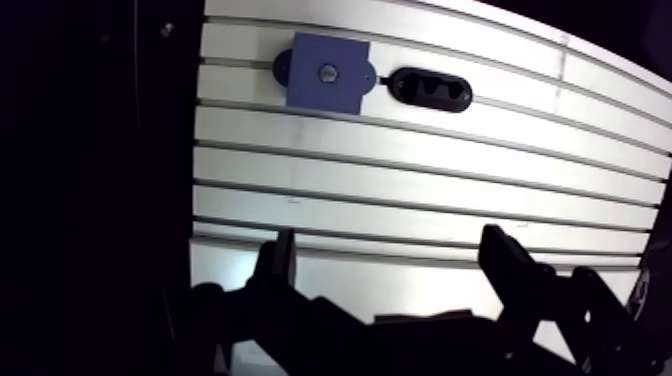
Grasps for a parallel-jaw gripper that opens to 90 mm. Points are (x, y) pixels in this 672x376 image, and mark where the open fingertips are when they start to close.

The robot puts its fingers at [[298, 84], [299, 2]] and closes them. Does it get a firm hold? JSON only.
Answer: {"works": false, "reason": "finger_hits_object"}

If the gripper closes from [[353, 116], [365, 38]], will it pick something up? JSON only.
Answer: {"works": true}

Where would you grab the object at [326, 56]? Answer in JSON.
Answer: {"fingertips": [[284, 67], [368, 78]]}

